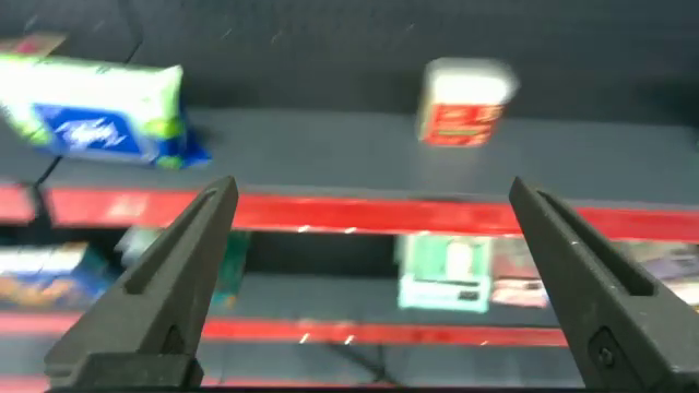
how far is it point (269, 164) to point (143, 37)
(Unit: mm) 352
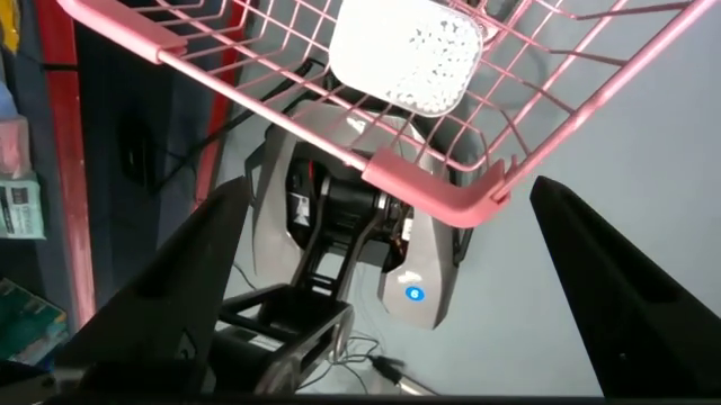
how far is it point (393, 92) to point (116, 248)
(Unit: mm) 1668
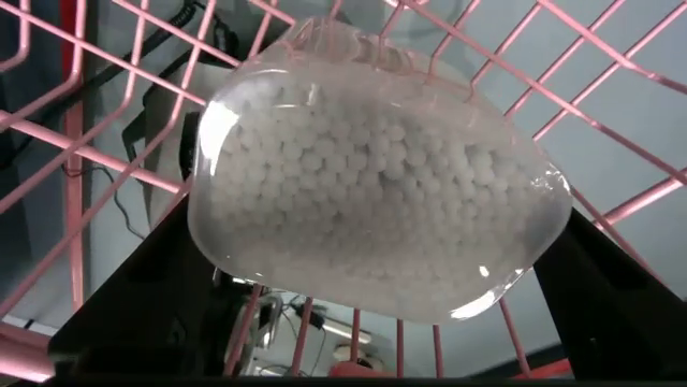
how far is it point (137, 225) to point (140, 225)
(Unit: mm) 8
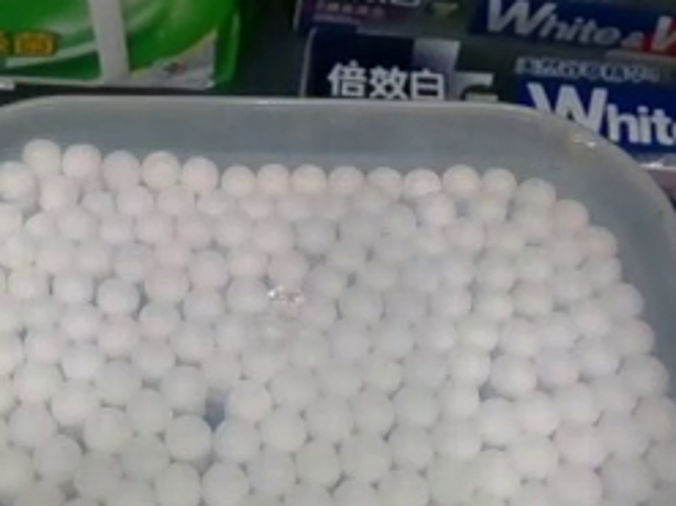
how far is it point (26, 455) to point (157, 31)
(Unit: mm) 241
